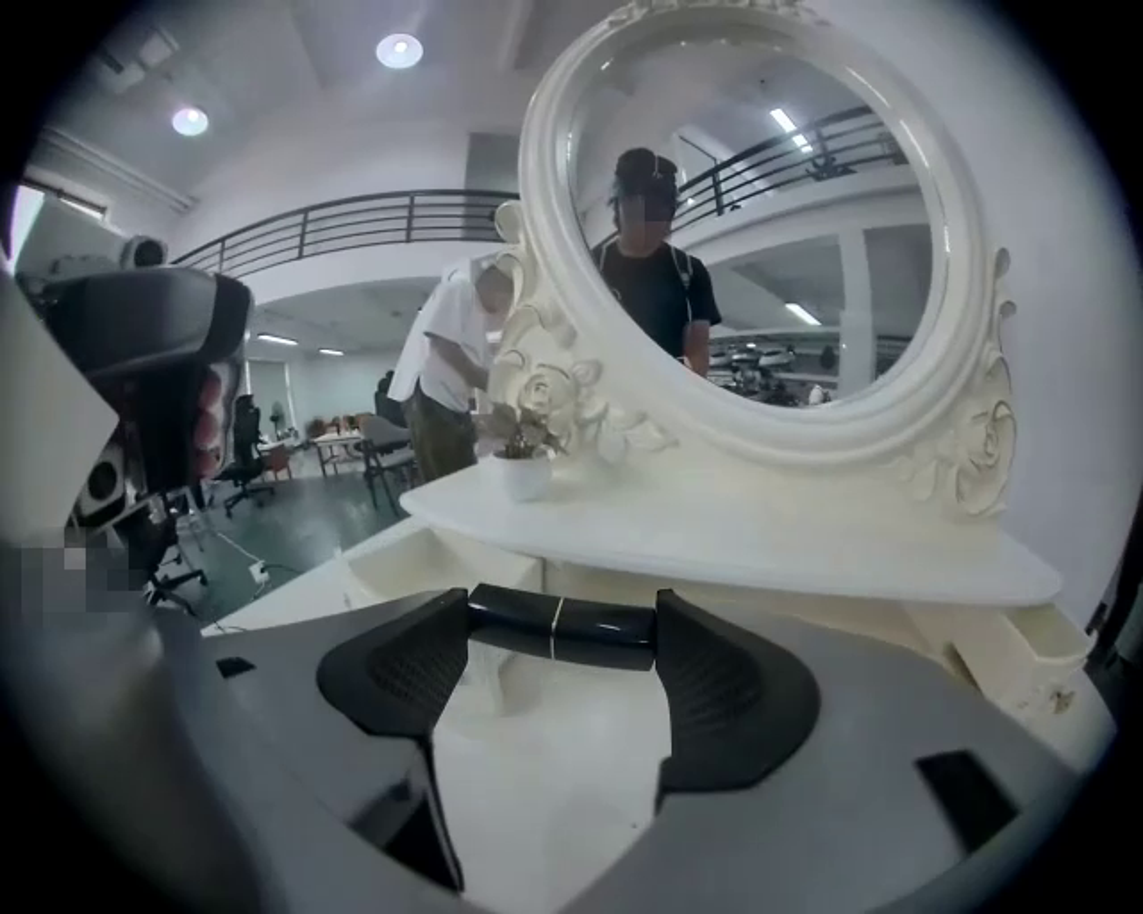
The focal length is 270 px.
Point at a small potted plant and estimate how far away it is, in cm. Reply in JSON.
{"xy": [522, 465], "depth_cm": 24.3}
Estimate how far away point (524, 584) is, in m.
0.21
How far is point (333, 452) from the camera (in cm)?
308.6
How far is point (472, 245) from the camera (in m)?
2.66
